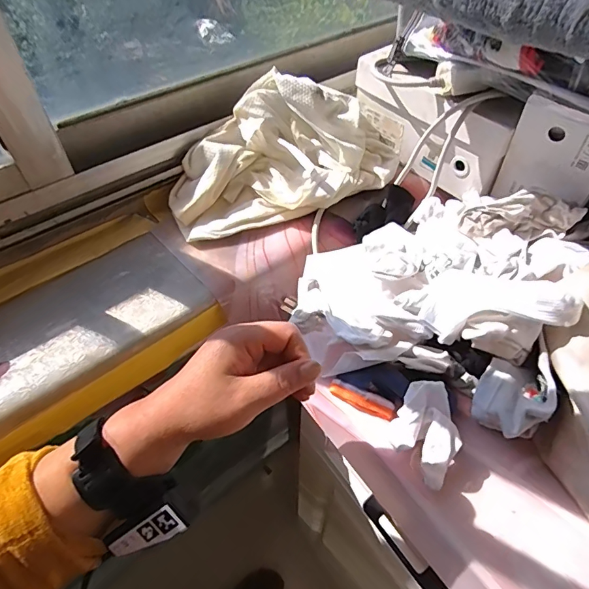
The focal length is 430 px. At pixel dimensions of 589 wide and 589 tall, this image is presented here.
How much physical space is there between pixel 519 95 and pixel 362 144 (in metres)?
0.201

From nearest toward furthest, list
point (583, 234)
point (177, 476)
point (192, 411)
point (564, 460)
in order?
point (192, 411)
point (564, 460)
point (583, 234)
point (177, 476)

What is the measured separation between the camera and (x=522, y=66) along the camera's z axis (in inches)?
17.79

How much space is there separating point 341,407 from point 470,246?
23.8 cm

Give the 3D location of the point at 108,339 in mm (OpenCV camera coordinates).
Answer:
(-196, 47, 452)

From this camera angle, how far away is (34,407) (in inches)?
16.41

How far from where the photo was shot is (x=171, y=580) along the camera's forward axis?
3.885 feet

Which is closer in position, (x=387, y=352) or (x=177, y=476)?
(x=387, y=352)

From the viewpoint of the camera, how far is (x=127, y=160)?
531mm

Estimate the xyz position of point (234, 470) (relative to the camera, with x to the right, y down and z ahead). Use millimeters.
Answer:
(-176, 519, 1262)

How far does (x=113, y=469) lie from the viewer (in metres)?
0.293

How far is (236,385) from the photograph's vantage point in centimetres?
29.3

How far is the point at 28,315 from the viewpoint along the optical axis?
1.579ft

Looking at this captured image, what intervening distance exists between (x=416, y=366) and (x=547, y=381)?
0.114 m

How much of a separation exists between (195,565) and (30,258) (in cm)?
105.8

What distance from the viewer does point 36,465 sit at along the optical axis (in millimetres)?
311

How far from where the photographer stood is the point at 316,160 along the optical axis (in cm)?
60.9

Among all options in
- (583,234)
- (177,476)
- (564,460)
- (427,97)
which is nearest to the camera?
(564,460)

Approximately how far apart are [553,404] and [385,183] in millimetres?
358

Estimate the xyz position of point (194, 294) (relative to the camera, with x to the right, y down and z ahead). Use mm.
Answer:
(-114, 0, 492)

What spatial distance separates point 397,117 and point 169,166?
0.330 meters

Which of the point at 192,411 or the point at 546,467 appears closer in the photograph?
the point at 192,411

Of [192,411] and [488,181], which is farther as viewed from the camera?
[488,181]
